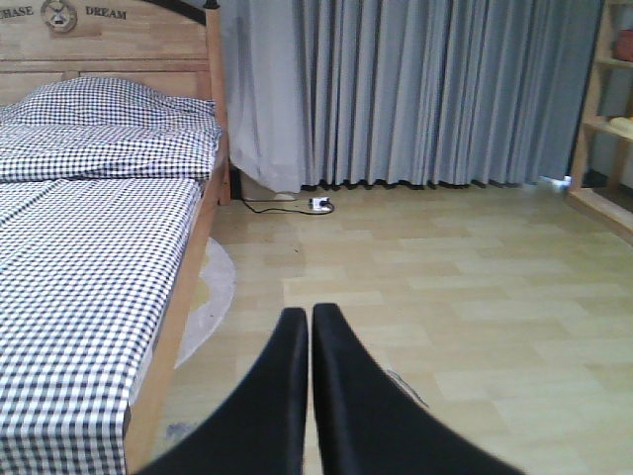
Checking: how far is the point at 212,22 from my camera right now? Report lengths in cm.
roughly 237 centimeters
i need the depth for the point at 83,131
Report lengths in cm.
roughly 190 centimeters
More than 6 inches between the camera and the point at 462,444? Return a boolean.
false
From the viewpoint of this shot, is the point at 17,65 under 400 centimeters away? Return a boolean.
true
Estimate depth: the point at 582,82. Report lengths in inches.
roughly 112 inches
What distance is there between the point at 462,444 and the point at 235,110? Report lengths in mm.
roughly 2668 millimeters
